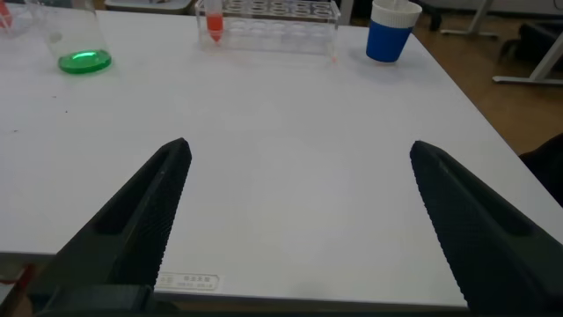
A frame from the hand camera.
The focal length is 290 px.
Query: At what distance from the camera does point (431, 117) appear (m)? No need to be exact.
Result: 0.39 metres
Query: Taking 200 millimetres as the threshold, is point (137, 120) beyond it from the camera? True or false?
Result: true
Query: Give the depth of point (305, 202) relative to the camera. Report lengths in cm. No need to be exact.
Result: 28 centimetres
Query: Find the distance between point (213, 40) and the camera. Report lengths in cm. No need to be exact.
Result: 52 centimetres
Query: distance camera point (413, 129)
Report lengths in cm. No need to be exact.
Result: 37 centimetres
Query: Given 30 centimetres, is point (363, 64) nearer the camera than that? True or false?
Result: false
